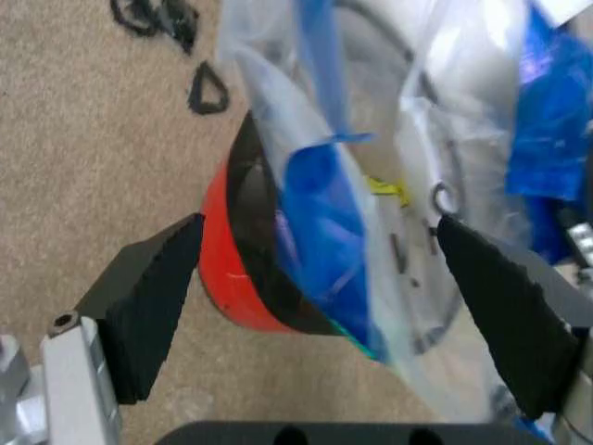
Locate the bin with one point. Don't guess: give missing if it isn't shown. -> (244, 269)
